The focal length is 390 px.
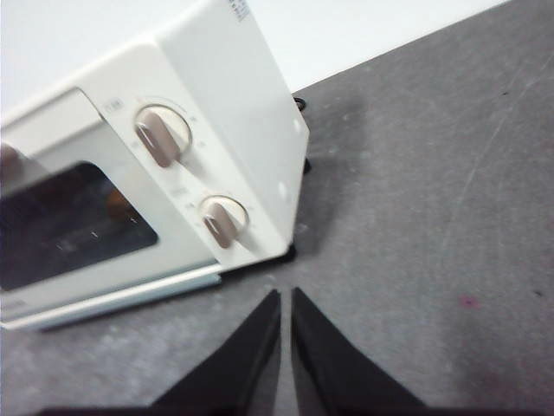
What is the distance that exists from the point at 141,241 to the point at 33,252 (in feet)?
0.39

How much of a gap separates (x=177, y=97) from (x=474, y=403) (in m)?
0.23

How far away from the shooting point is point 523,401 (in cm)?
18.6

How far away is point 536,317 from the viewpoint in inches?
8.41

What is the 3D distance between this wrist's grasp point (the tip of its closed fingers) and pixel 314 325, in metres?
0.03

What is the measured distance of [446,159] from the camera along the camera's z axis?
35.9 centimetres

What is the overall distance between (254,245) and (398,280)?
11.2cm

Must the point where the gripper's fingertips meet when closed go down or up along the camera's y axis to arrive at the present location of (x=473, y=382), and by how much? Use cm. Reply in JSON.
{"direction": "down", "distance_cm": 6.1}

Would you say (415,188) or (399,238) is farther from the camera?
(415,188)

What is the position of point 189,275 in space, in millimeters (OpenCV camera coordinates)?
(-84, 60, 345)

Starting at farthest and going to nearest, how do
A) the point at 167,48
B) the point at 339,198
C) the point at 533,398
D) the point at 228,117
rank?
the point at 339,198, the point at 228,117, the point at 167,48, the point at 533,398

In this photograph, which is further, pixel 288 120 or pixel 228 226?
pixel 288 120

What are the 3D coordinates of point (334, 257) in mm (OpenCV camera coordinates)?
(42, 43, 325)

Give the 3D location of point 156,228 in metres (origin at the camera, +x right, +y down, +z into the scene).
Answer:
(-0.104, 0.018, 0.318)

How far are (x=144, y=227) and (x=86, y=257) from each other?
0.08 m

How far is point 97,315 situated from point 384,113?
1.346ft

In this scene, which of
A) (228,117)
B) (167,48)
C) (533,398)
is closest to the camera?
(533,398)

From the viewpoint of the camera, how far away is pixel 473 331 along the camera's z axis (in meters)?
0.22

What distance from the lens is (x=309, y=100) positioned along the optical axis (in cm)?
65.2

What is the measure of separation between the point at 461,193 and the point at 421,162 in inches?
2.64

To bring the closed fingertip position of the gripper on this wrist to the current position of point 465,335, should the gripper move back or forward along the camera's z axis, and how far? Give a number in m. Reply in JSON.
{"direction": "forward", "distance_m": 0.101}

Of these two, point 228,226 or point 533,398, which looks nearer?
point 533,398

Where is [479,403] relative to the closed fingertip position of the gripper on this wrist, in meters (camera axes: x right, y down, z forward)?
(0.096, 0.068, 0.071)

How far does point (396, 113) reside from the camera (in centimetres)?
47.4

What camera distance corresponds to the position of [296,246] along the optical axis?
14.16 inches

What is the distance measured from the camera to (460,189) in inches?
12.61

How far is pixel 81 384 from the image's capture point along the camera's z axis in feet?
1.14
